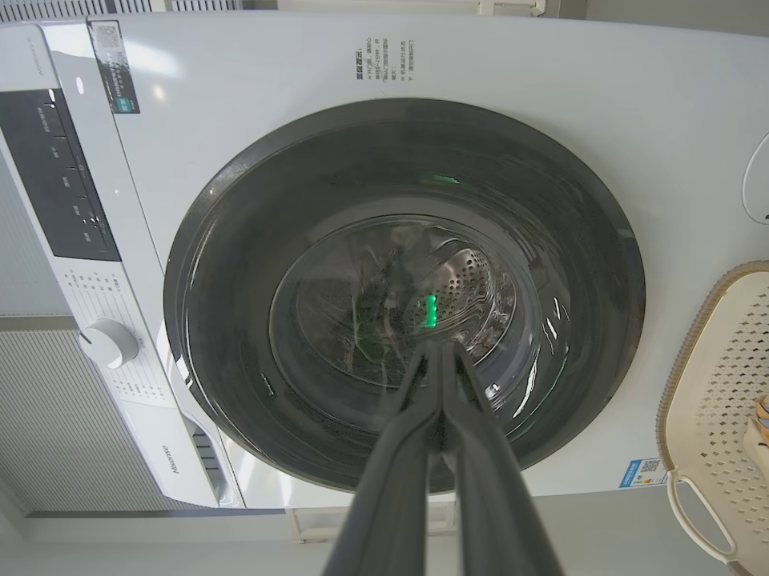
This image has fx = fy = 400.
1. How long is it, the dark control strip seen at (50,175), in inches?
Approximately 5.6 in.
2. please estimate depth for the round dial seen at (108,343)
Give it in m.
Approximately 0.388 m.
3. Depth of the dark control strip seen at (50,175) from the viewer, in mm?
Approximately 321 mm.
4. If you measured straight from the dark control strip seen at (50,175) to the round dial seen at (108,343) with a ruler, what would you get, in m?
Approximately 0.164 m.
